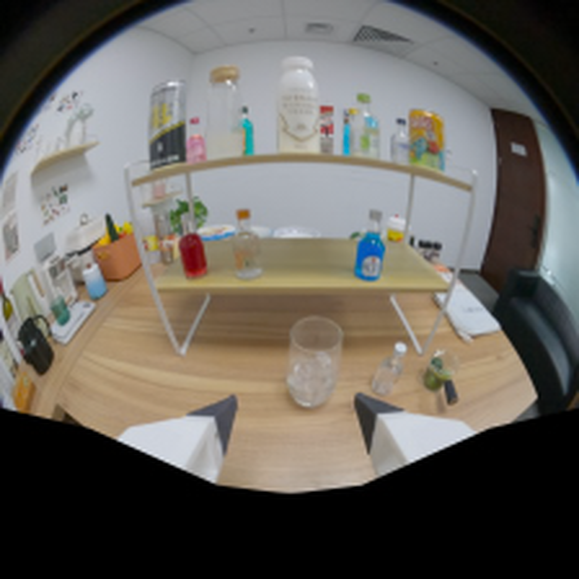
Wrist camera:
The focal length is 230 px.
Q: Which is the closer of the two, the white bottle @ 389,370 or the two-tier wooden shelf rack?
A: white bottle
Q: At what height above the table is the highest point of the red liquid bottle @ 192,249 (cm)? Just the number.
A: 25.1
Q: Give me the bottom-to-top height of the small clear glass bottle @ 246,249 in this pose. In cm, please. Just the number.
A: 25.2
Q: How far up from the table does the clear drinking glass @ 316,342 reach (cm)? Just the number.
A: 13.4
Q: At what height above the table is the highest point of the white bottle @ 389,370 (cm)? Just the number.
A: 9.9
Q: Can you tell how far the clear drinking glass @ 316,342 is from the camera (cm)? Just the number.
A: 31.1
